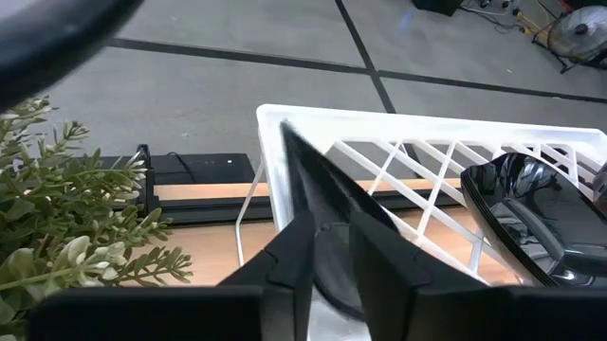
Let me know the depth of point (508, 194). I need it in centimeters. About 17.9 cm
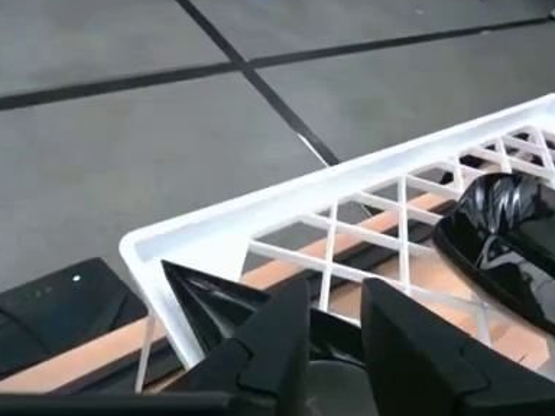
Let me know the depth of point (20, 142). I need it in centimeters. About 156.5 cm
